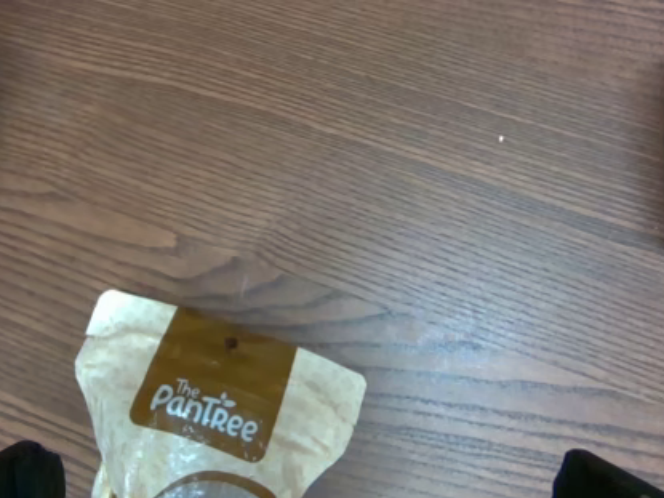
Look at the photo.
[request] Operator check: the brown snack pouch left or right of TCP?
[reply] Left.
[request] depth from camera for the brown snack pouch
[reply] Roughly 252 millimeters.
